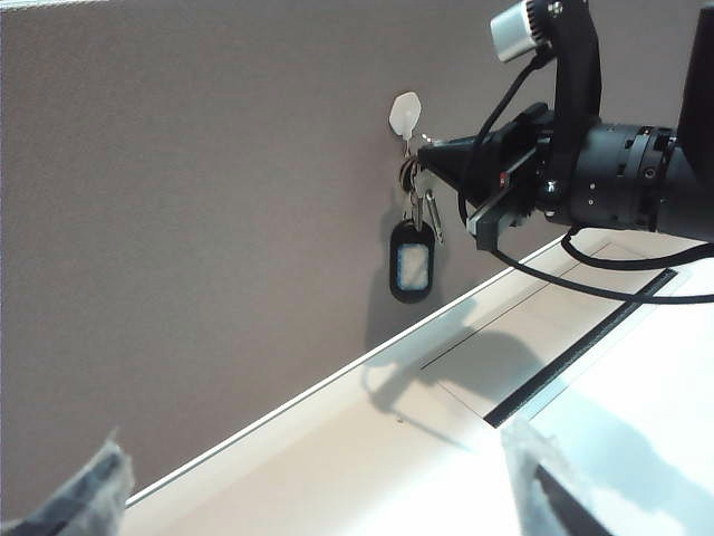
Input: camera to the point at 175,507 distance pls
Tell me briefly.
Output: Close to 38.9 cm.
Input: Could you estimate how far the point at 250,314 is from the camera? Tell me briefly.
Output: Approximately 37.0 cm.
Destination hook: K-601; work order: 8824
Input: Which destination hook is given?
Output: K-601
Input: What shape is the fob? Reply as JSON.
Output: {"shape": "rounded oblong"}
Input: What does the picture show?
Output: A robot arm's gripper is at a set of keys hanging from a hook on a grey panel above a white surface.
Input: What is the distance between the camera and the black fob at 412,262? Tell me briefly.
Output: The black fob at 412,262 sits about 44.2 cm away.
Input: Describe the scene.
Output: A black robot arm with a gripper and cables reaches in from the right toward a bunch of keys with a dark fob, hanging from a white hook on a grey panel. Below is a white surface with a dark strip, where shadows fall. Blurry, greyish tips show at the bottom edge of the view.
